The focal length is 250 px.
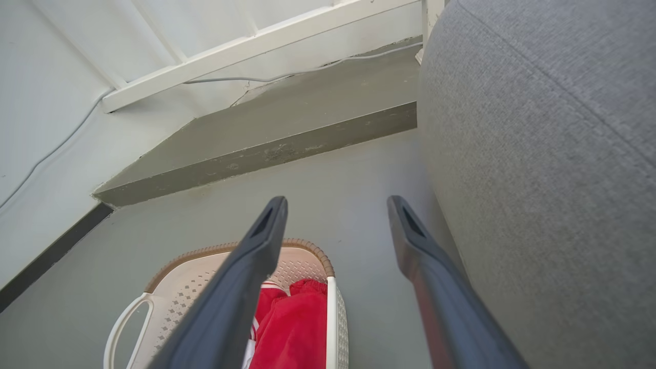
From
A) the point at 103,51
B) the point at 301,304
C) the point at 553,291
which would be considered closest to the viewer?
the point at 553,291

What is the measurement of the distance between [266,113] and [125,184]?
1.447 ft

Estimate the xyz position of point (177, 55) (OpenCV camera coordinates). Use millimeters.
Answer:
(-352, -302, 578)

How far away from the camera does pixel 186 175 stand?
0.666 metres

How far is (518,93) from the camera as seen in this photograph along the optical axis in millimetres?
152

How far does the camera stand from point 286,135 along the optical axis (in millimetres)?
596

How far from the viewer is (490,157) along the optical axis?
0.170 m

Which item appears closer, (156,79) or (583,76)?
(583,76)

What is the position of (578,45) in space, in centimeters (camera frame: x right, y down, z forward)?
(14.0, -7.7, 13.1)

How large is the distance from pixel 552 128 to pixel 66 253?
1.068m

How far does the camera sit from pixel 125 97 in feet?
2.074

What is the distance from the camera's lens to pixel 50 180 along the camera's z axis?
624 millimetres

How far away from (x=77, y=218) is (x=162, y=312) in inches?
23.71

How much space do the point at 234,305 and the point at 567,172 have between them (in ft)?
0.510

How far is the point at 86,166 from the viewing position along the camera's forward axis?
26.44 inches

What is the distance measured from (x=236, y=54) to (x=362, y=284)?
1.830 feet

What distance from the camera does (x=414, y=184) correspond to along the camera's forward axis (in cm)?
48.1

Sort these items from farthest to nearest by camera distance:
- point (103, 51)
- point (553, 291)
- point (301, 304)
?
1. point (103, 51)
2. point (301, 304)
3. point (553, 291)

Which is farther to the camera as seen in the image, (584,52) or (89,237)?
(89,237)

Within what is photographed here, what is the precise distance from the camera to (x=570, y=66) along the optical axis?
129 millimetres

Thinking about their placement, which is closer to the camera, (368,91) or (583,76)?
(583,76)

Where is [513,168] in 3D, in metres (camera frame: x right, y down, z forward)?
(0.113, -0.009, 0.149)

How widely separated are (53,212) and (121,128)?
0.292 m
